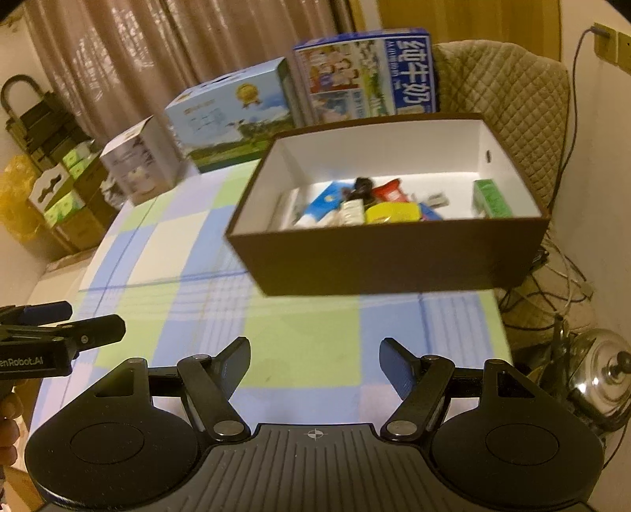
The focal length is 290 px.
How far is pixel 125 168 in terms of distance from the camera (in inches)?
23.20

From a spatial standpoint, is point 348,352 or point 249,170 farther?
point 249,170

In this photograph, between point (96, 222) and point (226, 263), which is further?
point (96, 222)

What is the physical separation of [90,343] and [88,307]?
0.487 meters

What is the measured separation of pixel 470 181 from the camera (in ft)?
1.420

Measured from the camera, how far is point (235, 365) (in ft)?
0.354

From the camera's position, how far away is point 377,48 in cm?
44.5

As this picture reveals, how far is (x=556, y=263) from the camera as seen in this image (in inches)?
24.61

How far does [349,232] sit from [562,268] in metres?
0.744

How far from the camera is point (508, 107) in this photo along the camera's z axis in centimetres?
52.4

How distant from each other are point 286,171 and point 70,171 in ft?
4.826

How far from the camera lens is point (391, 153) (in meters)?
0.447

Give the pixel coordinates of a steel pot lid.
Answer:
(603,378)

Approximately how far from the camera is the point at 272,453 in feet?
0.163

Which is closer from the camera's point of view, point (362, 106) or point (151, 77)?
point (362, 106)

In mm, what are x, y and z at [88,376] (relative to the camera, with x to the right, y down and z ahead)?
(-392, 179, 377)

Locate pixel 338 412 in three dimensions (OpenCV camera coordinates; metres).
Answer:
(0.024, 0.142, 0.277)

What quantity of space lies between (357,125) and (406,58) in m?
0.226
